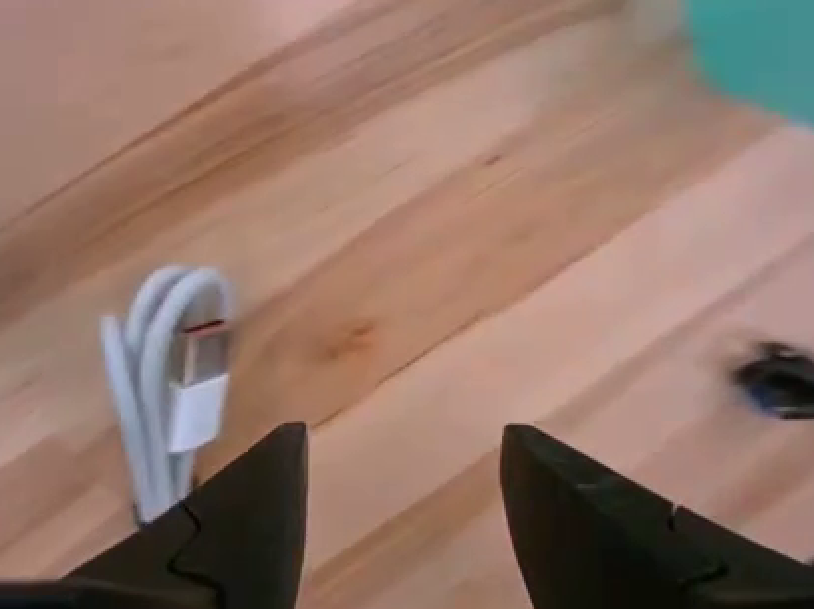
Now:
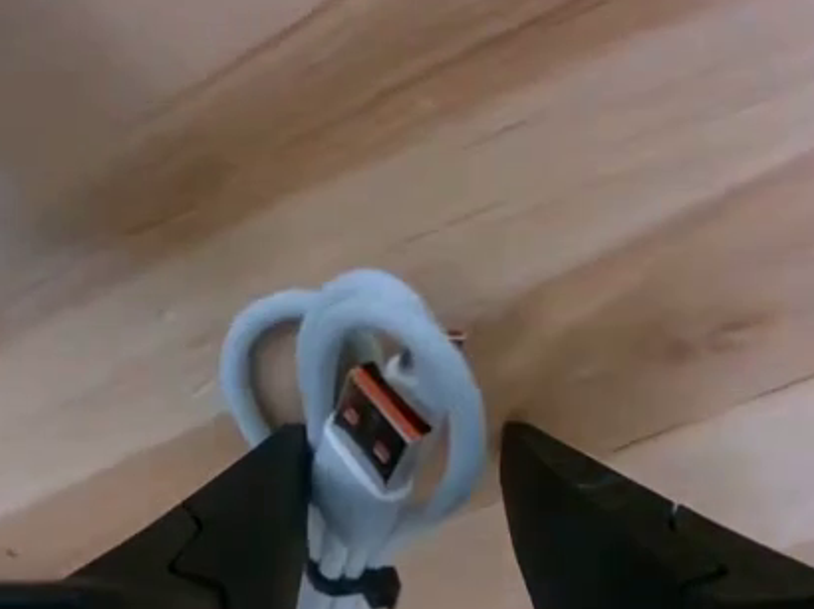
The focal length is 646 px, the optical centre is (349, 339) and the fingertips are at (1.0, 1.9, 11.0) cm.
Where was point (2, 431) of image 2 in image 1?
out of view
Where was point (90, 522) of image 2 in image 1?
out of view
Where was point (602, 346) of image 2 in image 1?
[288, 354]
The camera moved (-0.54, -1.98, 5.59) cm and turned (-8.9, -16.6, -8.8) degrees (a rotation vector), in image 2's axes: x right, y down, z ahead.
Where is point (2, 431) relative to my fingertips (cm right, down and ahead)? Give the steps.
In image 1: out of view, so can't triangulate
Estimated depth ≈ 10.0 cm
Right of the camera = (x − centre x) × depth ÷ focal length = (2 − 349) × 10.0 ÷ 646 = -5.4 cm
Down from the camera = (y − centre y) × depth ÷ focal length = (431 − 339) × 10.0 ÷ 646 = 1.4 cm
Offset = (right, down, depth) − fingertips = (-5.4, 1.4, 10.0) − (1.0, 1.9, 11.0) = (-6.4, -0.5, -1.0) cm
Is that point where the fingertips would close? no
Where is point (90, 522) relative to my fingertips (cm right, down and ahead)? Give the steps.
In image 1: out of view, so can't triangulate
Estimated depth ≈ 11.4 cm
Right of the camera = (x − centre x) × depth ÷ focal length = (90 − 349) × 11.4 ÷ 646 = -4.6 cm
Down from the camera = (y − centre y) × depth ÷ focal length = (522 − 339) × 11.4 ÷ 646 = 3.2 cm
Offset = (right, down, depth) − fingertips = (-4.6, 3.2, 11.4) − (1.0, 1.9, 11.0) = (-5.6, 1.3, 0.4) cm
Is that point where the fingertips would close? no
